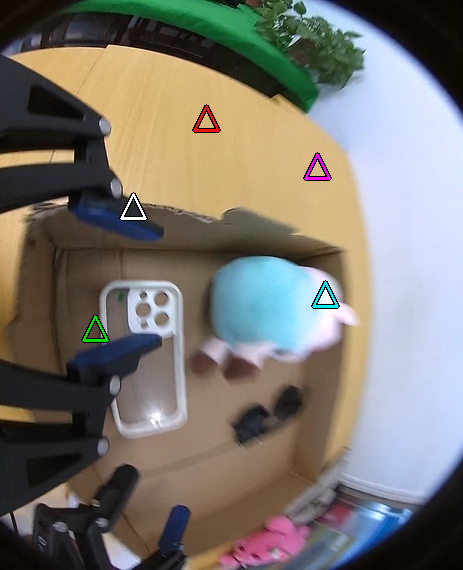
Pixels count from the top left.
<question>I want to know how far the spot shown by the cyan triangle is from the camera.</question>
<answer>207 mm</answer>
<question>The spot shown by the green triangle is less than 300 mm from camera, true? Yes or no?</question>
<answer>yes</answer>
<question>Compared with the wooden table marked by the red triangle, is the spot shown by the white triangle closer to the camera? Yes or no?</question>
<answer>yes</answer>
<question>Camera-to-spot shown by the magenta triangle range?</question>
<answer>376 mm</answer>
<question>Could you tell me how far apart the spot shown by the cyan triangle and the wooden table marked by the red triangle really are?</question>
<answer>260 mm</answer>
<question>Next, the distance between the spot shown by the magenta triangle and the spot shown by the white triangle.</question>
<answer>433 mm</answer>
